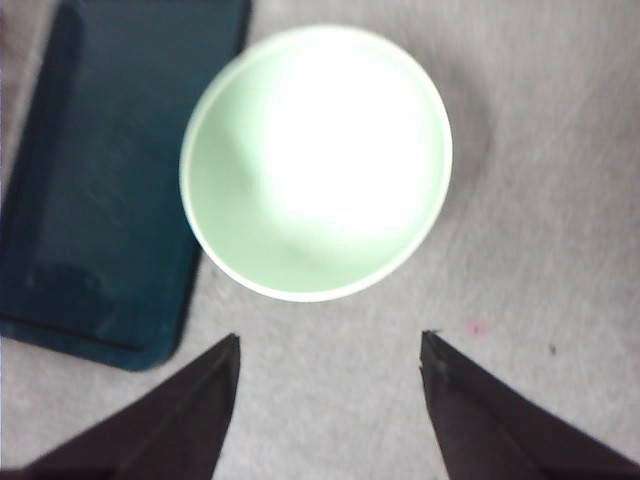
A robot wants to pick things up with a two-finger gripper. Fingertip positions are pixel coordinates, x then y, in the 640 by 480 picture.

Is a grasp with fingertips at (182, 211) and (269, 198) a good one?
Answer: Yes

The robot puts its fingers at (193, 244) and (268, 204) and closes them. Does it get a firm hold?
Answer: Yes

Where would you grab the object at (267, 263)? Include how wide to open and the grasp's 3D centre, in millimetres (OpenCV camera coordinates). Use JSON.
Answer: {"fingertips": [[210, 265], [283, 230]], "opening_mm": 47, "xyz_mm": [-46, 5, 254]}

